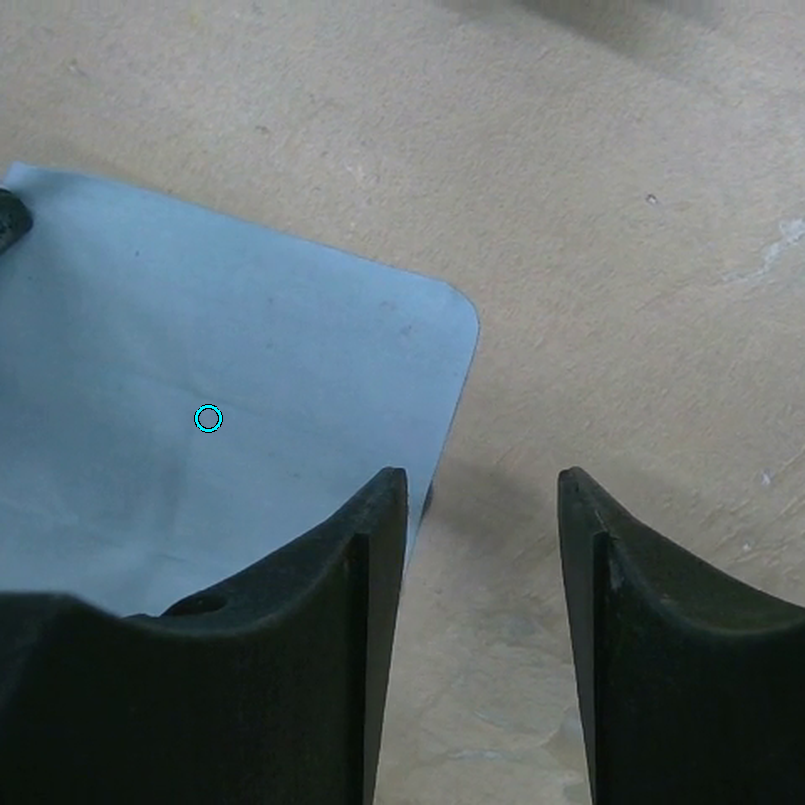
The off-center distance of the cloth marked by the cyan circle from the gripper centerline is 8 centimetres to the left.
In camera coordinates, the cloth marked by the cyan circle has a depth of 18 centimetres.
